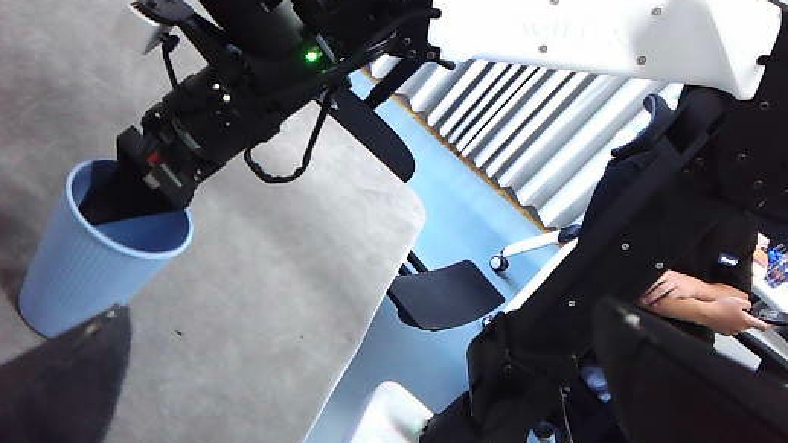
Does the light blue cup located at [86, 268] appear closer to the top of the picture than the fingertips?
yes
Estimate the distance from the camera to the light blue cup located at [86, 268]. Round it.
42cm
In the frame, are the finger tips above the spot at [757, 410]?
yes
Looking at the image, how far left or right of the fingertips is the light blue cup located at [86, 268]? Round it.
17cm to the left
